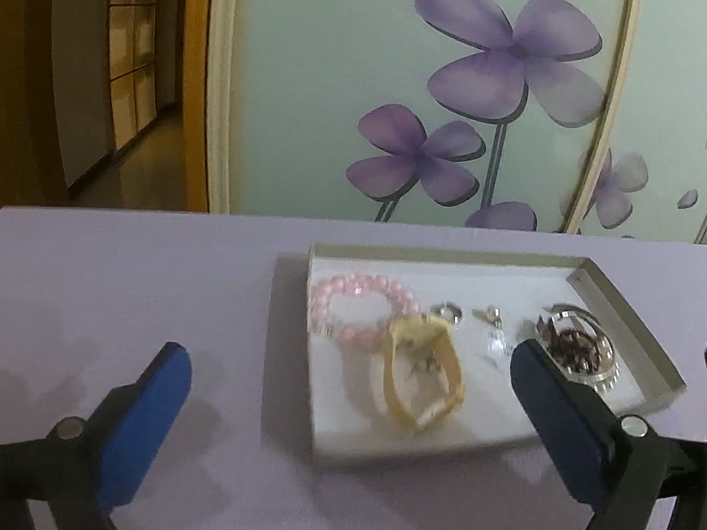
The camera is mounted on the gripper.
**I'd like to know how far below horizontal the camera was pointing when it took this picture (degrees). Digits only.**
36

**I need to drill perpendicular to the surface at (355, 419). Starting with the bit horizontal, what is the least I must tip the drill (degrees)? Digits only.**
88

